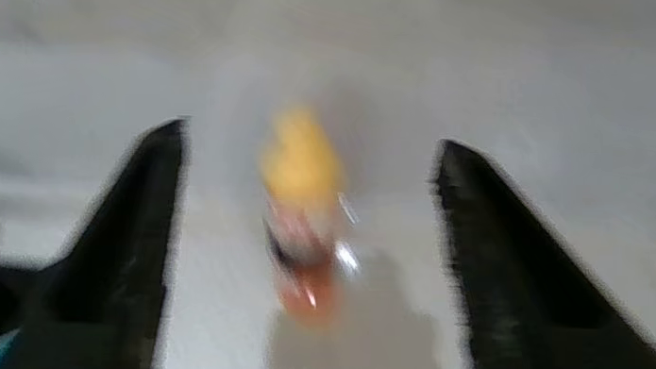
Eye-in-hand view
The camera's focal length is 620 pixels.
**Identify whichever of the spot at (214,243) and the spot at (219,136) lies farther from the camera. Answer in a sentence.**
The spot at (214,243) sits farther back.

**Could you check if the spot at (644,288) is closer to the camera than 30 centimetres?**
no

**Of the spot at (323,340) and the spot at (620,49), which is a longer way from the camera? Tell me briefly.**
Looks like the spot at (323,340).

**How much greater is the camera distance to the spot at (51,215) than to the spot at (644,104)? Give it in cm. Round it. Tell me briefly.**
Estimated 10 centimetres.

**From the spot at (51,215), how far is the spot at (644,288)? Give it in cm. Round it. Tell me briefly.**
Looks like 57 centimetres.

